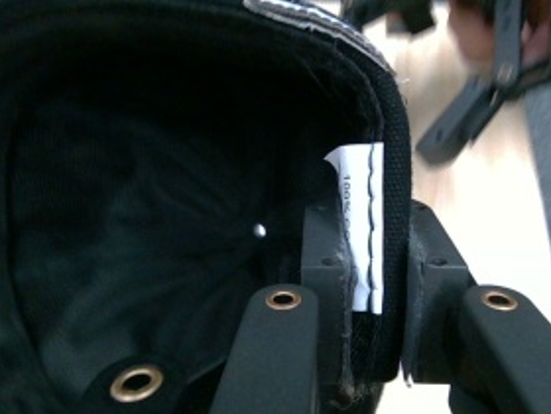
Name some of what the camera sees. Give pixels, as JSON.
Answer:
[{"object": "white care label", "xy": [357, 227]}]

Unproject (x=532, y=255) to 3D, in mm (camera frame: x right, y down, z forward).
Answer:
(151, 28, 234)

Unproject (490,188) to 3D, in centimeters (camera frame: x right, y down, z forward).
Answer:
(13.8, -1.2, 25.9)

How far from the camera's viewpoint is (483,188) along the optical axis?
0.852 feet

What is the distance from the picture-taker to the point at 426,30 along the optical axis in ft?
0.777

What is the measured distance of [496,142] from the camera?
0.277 m

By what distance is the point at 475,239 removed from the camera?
24.4 cm

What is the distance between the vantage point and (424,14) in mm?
227

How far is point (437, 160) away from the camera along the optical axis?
181 millimetres

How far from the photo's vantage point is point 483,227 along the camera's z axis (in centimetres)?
24.6

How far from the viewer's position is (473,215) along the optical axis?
25.1 centimetres
